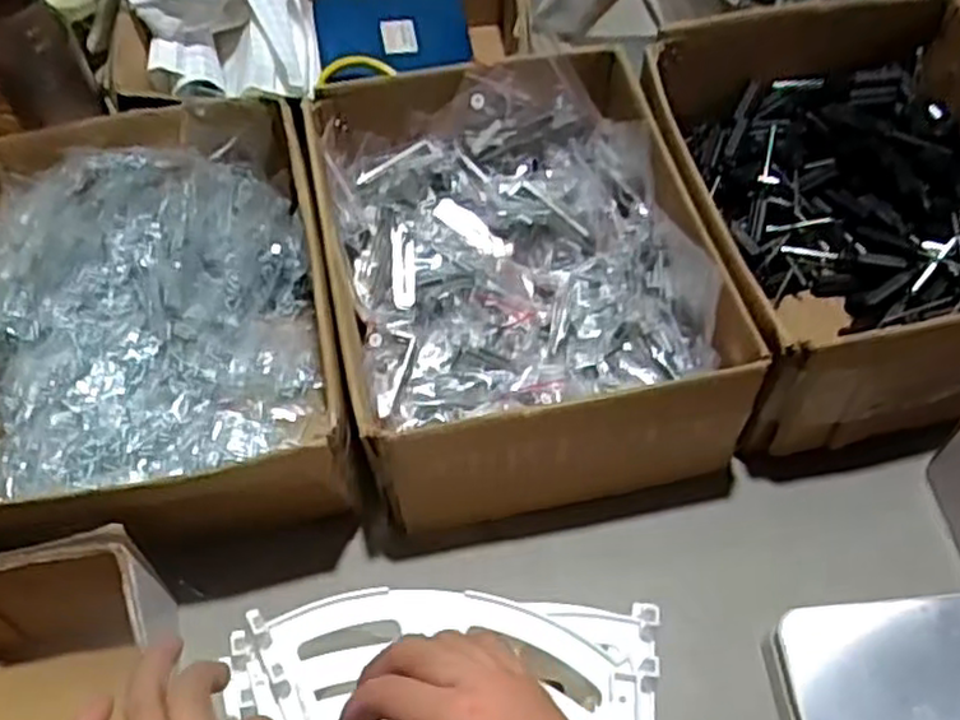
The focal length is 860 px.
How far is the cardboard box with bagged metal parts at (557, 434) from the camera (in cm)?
62.5
